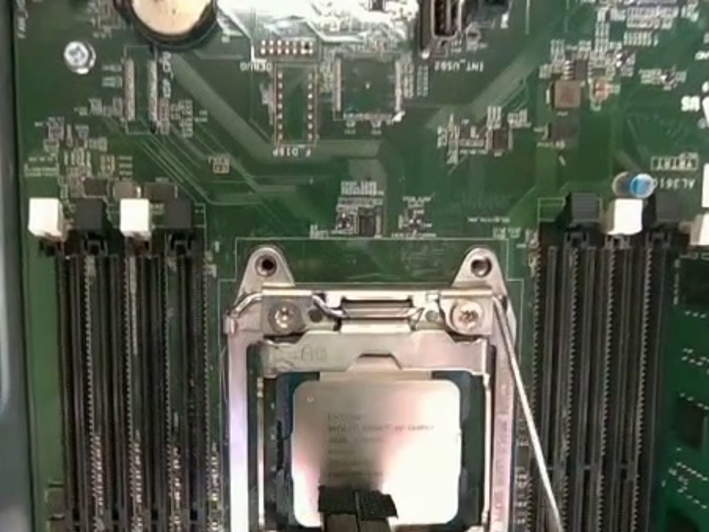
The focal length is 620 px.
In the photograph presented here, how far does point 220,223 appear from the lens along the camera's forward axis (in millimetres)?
161

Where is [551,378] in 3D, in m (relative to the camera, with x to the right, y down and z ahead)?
(0.053, 0.031, 0.170)

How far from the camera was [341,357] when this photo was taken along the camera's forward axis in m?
0.159

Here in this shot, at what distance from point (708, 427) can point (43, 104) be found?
0.183 meters

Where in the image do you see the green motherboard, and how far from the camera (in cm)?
(336, 113), 16.1 cm

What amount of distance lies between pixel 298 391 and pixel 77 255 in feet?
0.214

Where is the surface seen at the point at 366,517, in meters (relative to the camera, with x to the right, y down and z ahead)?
(0.003, 0.057, 0.139)

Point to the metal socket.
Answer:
(367,314)

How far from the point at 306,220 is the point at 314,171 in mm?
13

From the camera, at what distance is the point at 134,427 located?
161 mm

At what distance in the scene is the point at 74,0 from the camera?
6.01 inches

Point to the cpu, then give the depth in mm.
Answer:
[378, 435], 161 mm

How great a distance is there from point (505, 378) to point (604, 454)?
0.124 feet

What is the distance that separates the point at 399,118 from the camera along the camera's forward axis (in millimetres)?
163

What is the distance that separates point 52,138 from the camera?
15.5cm

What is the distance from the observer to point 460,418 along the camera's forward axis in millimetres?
164

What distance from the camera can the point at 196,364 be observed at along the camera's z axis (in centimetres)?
16.1

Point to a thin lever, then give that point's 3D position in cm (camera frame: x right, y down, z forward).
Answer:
[532,435], at (4.8, 4.6, 17.1)
